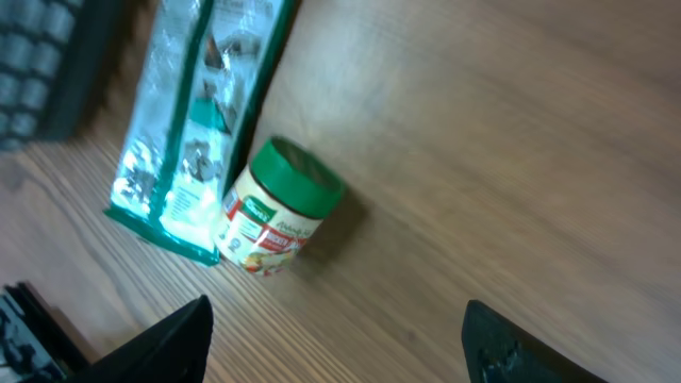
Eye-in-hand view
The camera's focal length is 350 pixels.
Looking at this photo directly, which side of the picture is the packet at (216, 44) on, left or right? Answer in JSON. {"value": "left"}
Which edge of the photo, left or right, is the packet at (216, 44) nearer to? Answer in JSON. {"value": "left"}
